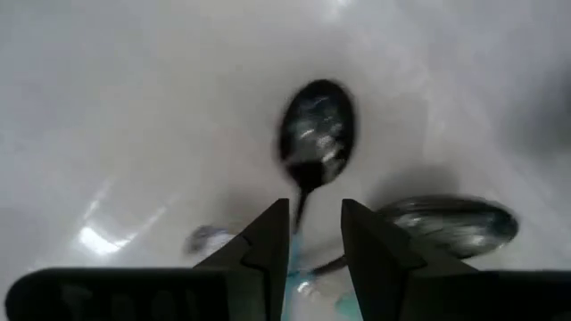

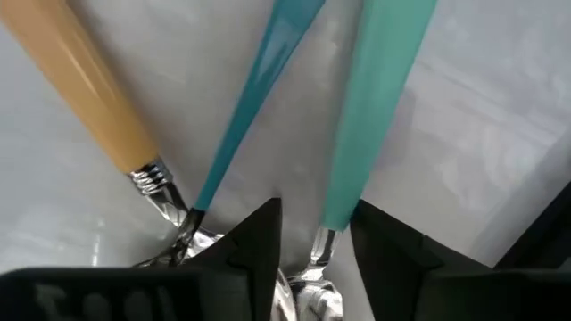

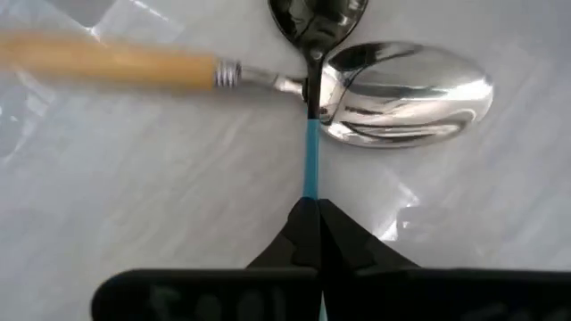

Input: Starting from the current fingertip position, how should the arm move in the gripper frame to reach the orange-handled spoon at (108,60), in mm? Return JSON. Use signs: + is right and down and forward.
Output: {"right_mm": -79, "down_mm": -53, "forward_mm": 20}
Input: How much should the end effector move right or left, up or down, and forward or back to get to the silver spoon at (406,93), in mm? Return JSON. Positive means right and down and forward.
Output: {"right_mm": 34, "down_mm": -42, "forward_mm": 14}
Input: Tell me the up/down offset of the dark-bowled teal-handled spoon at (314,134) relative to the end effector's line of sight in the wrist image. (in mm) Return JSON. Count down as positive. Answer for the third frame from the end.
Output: {"down_mm": -24}
